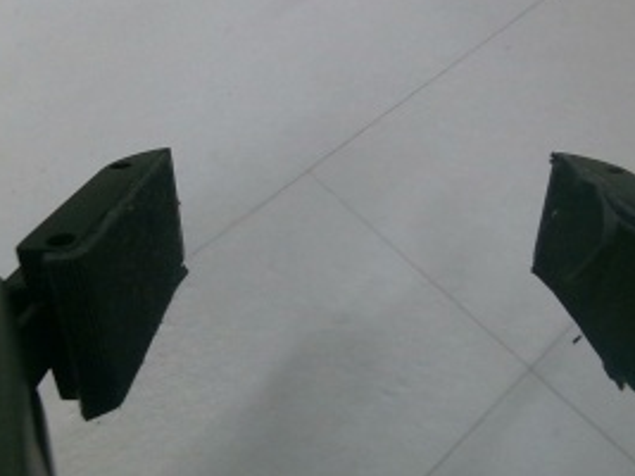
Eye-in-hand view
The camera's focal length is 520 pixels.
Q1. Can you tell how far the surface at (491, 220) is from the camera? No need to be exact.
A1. about 16 cm

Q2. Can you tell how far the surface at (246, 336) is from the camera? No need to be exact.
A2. about 15 cm

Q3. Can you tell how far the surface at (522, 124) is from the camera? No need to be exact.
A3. about 18 cm

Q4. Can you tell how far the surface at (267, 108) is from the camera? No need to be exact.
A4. about 19 cm

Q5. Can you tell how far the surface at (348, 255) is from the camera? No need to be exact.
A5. about 16 cm

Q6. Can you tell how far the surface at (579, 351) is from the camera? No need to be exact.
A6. about 14 cm

